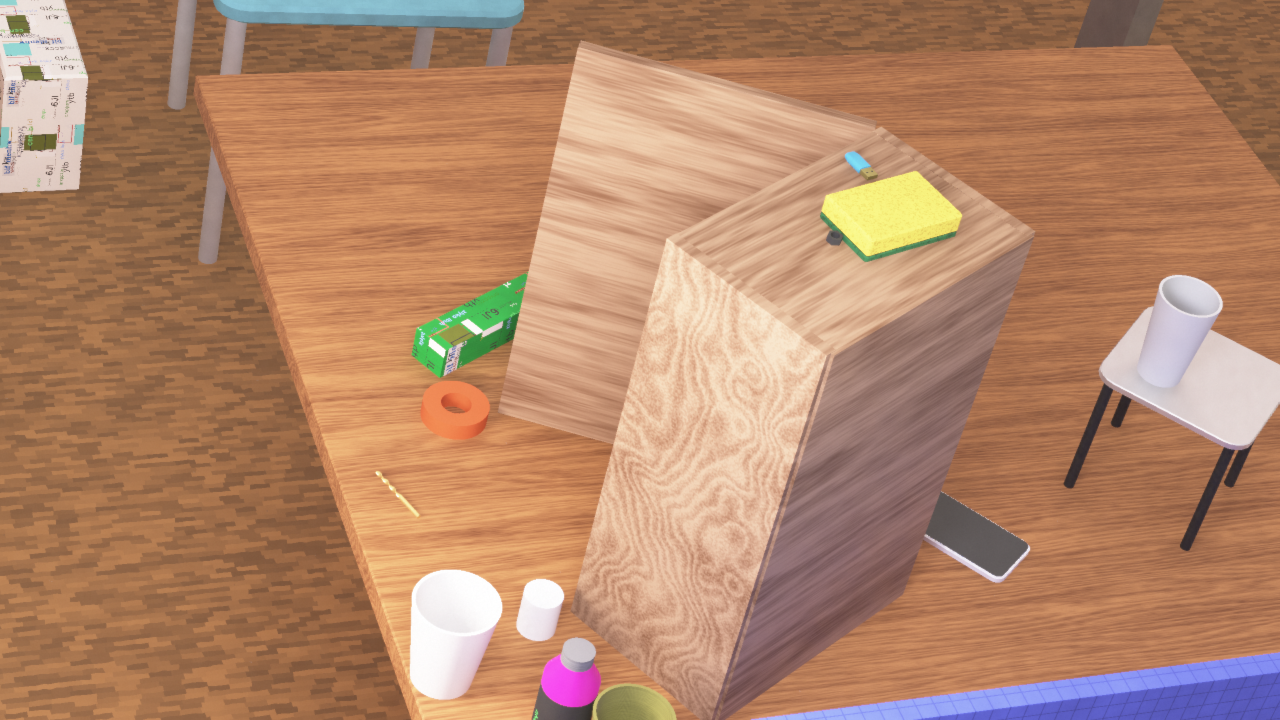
The camera's distance to the plug at (860, 165) comes out to 2.52 m.
From the viewpoint of this photo, the bottle at (569, 684) is 2.49 m away.
Relative to the camera, the spot at (922, 139) sits at a depth of 3.42 m.
Of the spot at (238, 130) and the spot at (744, 503), nearest the camera position is the spot at (744, 503).
